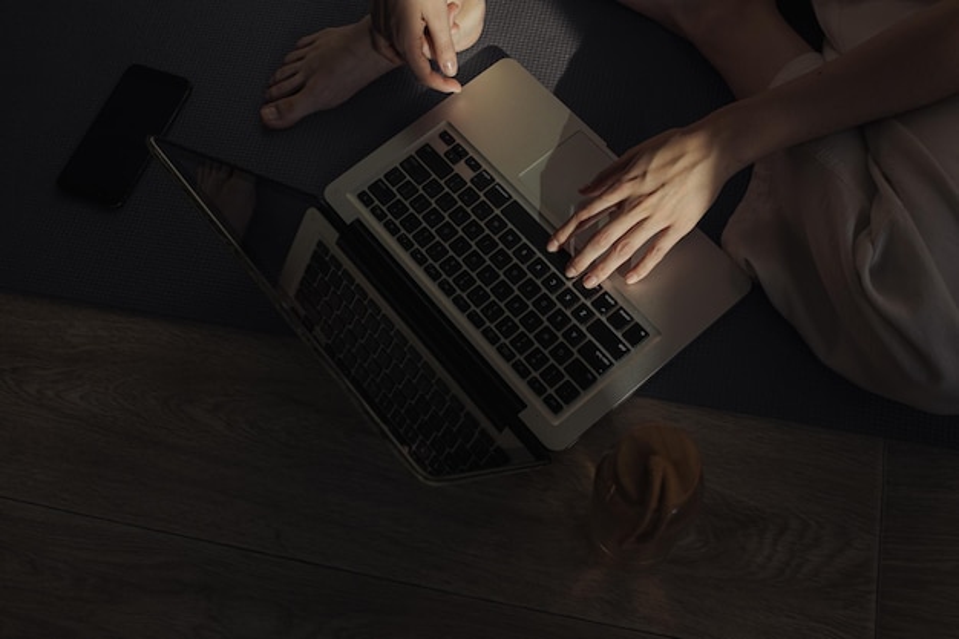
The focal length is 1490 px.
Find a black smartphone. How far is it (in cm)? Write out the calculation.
Position in the image: (123, 135)
Edge pixels: (81, 196), (167, 72)
Size in pixels = sqrt((167 - 81)**2 + (196 - 72)**2) = 151 px
Real size ~ 13.3 cm
Distance from the camera = focal length * real size / size in pixels = 1490 * 13.3 / 151 = 131.2 cm
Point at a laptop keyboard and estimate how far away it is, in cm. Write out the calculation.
Position in the image: (503, 270)
Edge pixels: (399, 166), (601, 374)
Size in pixels = sqrt((601 - 399)**2 + (374 - 166)**2) = 290 px
Real size ~ 23.6 cm
Distance from the camera = focal length * real size / size in pixels = 1490 * 23.6 / 290 = 121.3 cm
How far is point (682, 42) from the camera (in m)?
1.311
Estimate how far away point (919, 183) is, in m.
1.138
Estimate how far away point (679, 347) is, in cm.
119.4
